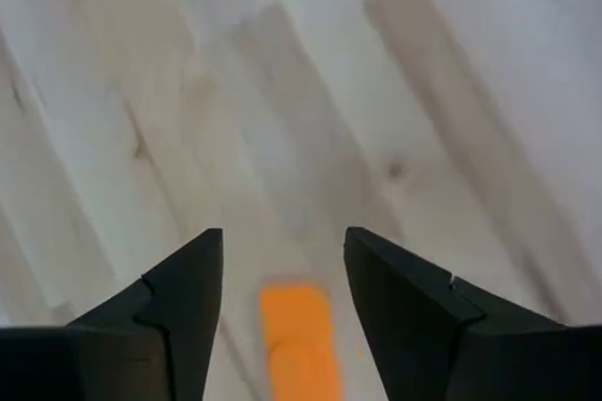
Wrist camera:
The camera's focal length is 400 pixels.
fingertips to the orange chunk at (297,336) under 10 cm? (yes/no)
Yes.
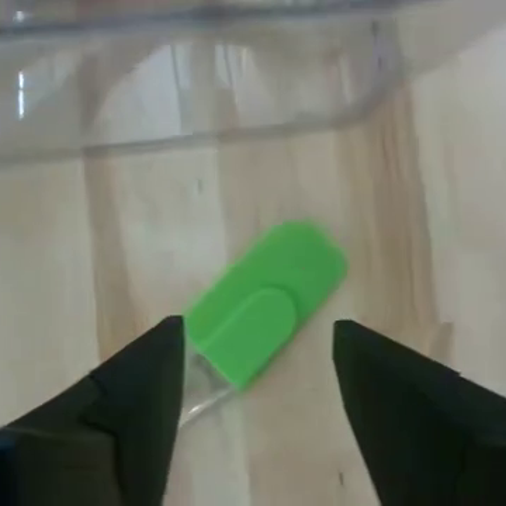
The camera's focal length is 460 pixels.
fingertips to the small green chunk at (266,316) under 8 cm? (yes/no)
Yes.
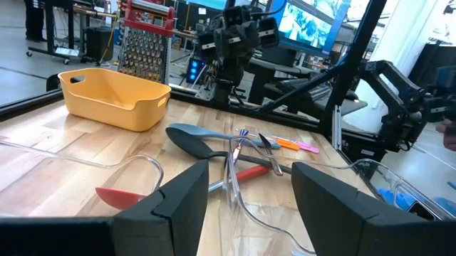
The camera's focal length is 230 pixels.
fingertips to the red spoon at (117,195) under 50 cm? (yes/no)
Yes.
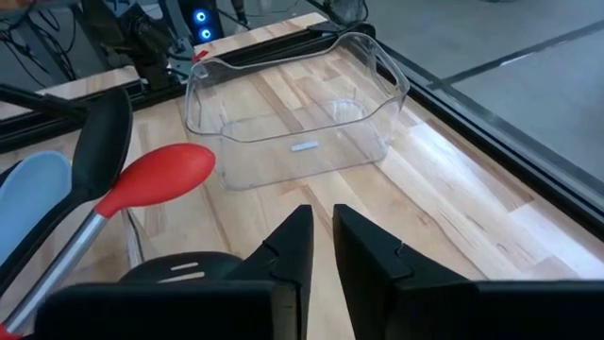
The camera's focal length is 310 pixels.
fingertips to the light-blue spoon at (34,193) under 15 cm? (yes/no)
No.
